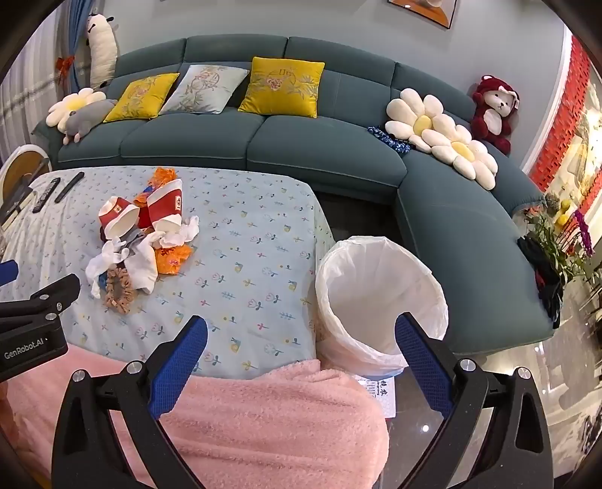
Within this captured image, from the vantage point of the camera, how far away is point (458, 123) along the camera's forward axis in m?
1.18

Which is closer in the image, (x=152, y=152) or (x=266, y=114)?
(x=152, y=152)

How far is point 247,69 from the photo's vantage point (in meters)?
1.05

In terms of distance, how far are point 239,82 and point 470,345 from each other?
155.9 cm

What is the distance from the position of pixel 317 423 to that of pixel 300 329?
145 mm

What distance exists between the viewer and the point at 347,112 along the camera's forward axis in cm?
117.1

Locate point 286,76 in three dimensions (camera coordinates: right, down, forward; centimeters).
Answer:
(-8.6, -94.0, 98.6)

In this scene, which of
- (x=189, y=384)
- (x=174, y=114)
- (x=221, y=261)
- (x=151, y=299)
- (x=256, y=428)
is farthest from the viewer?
(x=174, y=114)

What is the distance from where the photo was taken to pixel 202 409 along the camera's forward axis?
8.35 inches

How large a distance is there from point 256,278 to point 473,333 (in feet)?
1.77

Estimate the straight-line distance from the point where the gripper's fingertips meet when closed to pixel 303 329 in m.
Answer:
0.21

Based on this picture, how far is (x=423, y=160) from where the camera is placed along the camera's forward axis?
0.99 meters

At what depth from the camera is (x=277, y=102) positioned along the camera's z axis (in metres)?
1.03

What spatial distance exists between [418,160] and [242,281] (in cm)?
102.3

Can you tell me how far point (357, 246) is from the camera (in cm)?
43.5

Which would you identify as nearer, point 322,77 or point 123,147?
point 123,147

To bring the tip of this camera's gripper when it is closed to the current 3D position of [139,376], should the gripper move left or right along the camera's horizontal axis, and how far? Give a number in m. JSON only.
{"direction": "left", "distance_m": 0.059}

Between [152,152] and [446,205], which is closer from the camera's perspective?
[446,205]

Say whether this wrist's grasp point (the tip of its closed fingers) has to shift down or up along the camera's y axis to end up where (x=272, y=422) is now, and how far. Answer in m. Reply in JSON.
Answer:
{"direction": "down", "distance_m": 0.150}

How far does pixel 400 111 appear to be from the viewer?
110.8cm

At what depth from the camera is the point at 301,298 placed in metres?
0.36

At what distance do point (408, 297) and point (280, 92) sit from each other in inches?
44.51

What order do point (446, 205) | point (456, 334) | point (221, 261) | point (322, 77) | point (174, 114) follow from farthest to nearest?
point (322, 77), point (174, 114), point (446, 205), point (456, 334), point (221, 261)

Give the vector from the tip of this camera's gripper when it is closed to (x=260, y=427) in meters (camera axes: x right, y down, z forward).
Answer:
(-0.047, 0.154, 0.070)

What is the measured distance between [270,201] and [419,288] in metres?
0.37

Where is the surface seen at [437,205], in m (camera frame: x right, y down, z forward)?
(0.487, -0.172, 0.730)

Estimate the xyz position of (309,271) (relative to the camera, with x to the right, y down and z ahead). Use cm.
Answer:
(1.2, 3.2, 40.2)
